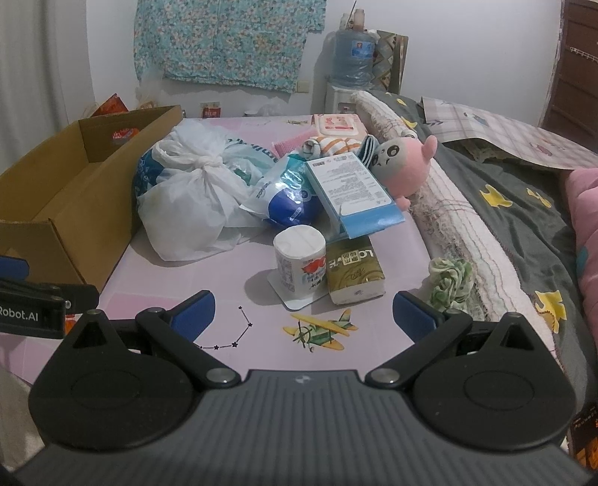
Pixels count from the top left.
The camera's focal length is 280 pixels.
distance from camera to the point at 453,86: 176.4 cm
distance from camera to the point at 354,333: 24.8 cm
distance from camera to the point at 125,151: 30.8 cm
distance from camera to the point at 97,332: 6.8 cm
